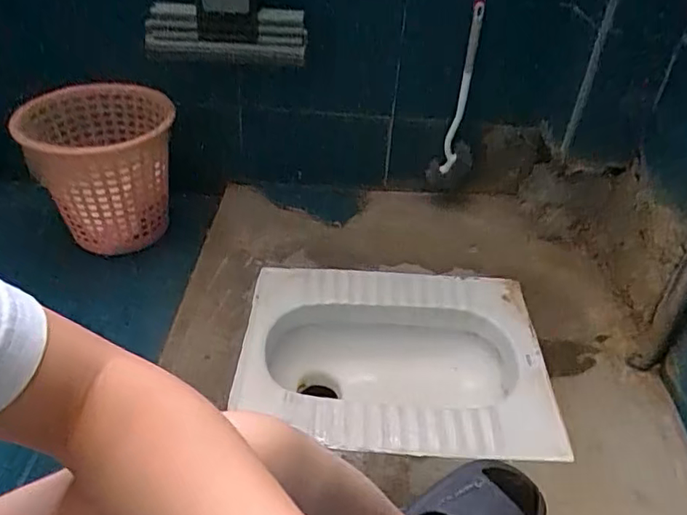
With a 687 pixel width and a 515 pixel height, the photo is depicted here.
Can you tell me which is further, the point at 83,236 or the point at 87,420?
the point at 83,236

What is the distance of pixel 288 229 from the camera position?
1234 mm

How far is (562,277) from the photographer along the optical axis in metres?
1.114

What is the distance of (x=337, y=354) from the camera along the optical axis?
101.5 cm

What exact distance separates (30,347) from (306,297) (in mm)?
781

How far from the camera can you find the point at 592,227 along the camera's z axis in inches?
46.29

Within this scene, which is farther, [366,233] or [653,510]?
[366,233]

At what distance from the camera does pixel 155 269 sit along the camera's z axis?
113.9 centimetres

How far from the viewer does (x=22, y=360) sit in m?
0.248

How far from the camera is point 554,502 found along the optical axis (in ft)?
2.409

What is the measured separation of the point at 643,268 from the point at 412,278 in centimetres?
40.6

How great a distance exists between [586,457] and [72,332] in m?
0.731

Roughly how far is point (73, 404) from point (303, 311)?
762 millimetres

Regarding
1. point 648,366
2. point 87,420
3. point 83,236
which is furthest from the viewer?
point 83,236

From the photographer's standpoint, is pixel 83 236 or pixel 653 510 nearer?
pixel 653 510

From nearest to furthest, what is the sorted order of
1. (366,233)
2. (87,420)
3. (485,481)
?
(87,420)
(485,481)
(366,233)

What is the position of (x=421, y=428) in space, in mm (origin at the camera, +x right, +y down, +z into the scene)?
(112, 248, 815)

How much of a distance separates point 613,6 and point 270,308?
71.7 centimetres

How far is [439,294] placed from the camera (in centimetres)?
103.2

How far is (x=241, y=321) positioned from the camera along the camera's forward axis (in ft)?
3.175

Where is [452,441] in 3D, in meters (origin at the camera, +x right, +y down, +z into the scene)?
(0.156, 0.264, 0.809)

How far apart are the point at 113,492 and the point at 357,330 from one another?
789mm

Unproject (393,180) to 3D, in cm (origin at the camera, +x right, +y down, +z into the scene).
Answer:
(12.3, -19.2, 139.2)
